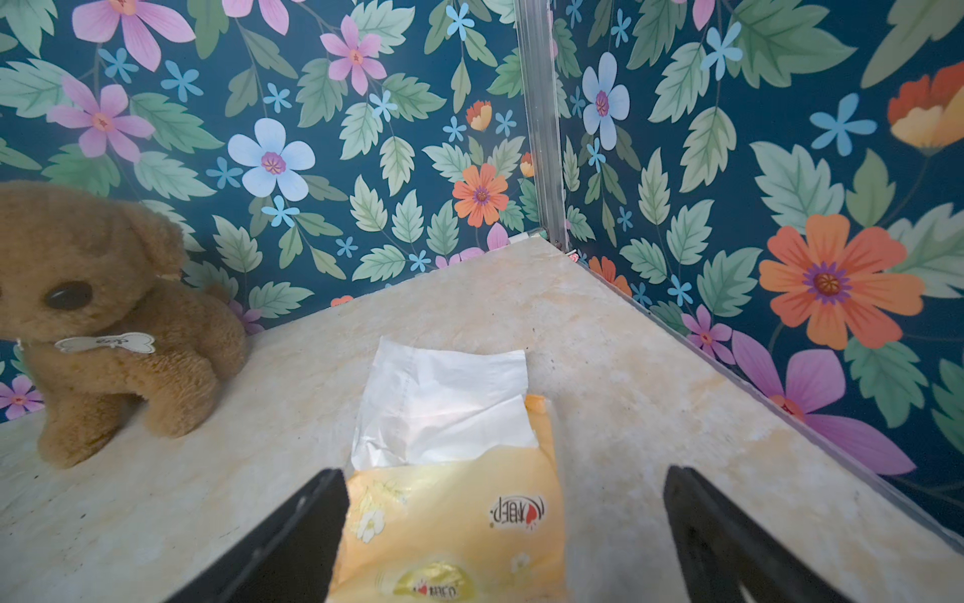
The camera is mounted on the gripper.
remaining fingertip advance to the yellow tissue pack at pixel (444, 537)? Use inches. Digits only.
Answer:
1.1
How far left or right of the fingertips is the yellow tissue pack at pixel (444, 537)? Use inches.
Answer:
1.0 left
